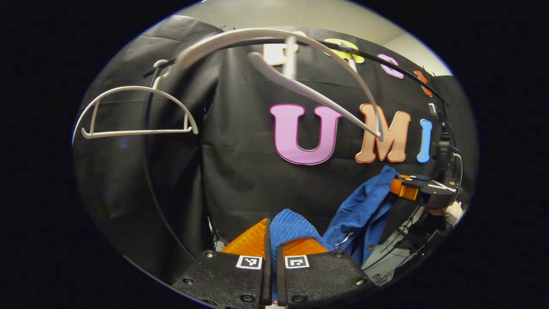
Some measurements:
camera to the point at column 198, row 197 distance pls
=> ~62.4 centimeters
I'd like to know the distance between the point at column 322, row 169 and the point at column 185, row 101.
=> ~68.7 centimeters
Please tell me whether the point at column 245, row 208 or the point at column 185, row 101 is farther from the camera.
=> The point at column 245, row 208
